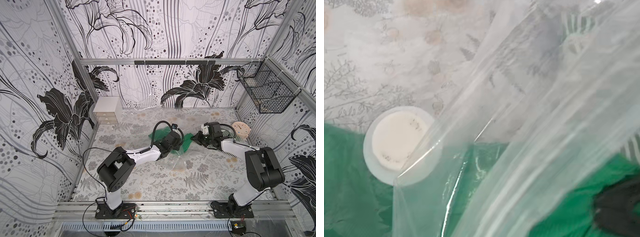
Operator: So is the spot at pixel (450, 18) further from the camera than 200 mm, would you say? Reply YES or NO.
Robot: YES
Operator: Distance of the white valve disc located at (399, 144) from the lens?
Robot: 202 mm
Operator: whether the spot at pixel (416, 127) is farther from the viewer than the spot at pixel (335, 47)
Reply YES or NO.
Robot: NO
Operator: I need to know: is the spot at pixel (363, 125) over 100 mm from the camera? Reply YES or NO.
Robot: YES
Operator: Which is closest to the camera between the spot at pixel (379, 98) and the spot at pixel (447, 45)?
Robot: the spot at pixel (379, 98)
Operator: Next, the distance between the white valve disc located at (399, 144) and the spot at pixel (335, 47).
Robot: 115 mm
